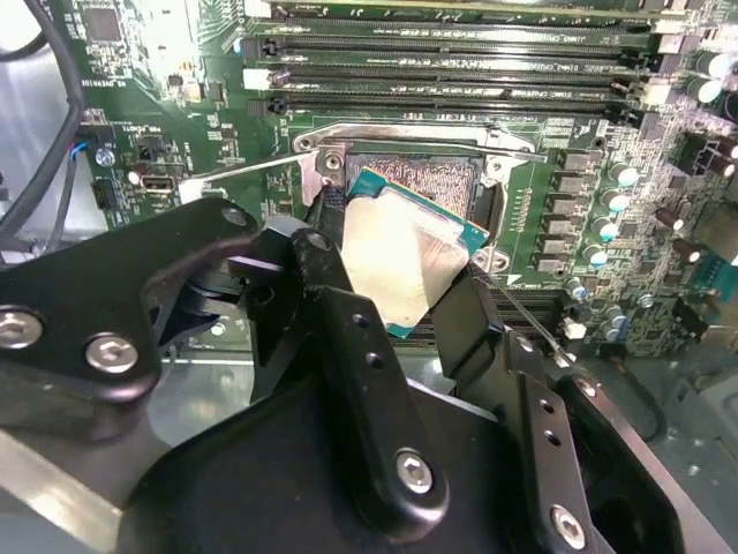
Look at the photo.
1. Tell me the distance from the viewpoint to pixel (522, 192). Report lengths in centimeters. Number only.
20.5
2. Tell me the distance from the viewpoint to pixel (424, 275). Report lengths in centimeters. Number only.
14.7
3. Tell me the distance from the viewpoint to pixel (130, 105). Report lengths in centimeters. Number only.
18.6
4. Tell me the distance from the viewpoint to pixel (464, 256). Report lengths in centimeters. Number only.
14.3
